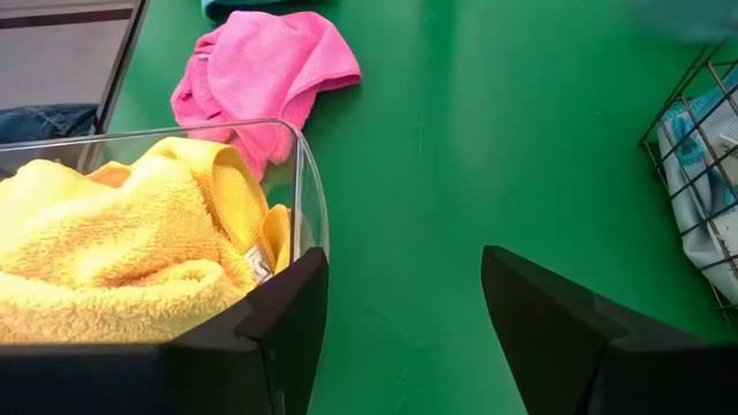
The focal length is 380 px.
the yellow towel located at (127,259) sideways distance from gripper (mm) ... left 109
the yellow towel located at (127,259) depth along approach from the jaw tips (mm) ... 40
